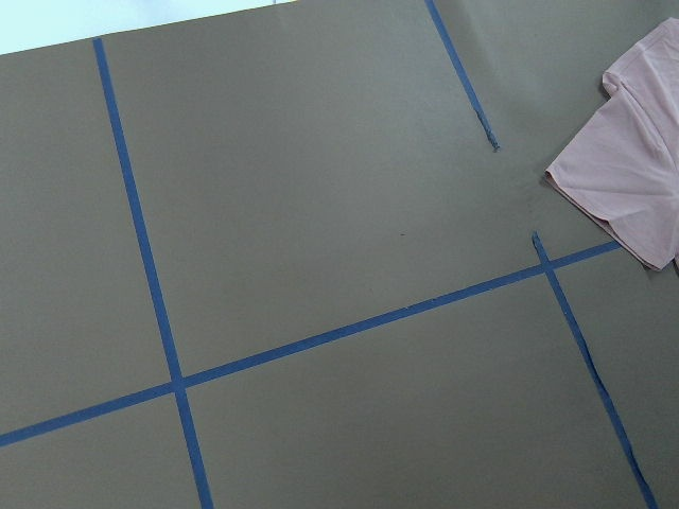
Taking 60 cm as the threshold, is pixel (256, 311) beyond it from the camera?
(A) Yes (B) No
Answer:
B
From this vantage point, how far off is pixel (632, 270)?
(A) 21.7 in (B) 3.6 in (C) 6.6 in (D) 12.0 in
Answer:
A
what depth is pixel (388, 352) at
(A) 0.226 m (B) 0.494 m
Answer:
B
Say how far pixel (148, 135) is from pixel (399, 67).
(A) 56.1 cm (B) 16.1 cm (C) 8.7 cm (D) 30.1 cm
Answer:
D
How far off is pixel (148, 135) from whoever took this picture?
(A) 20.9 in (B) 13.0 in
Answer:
A
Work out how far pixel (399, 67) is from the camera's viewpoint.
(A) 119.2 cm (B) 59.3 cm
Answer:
B
